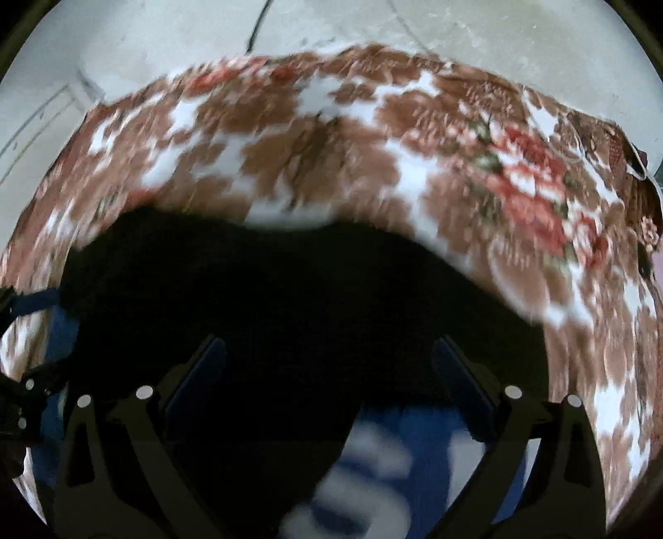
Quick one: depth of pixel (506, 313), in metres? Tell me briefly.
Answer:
Seen from the camera, pixel (506, 313) lies at a depth of 0.194 m.
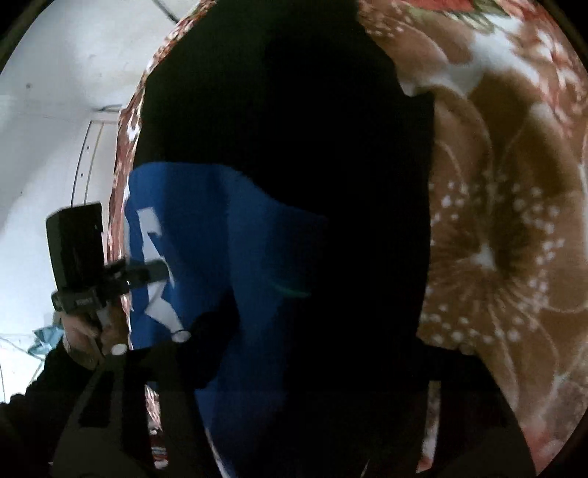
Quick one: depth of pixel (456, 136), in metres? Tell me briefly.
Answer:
Seen from the camera, pixel (456, 136) lies at a depth of 0.096 m.
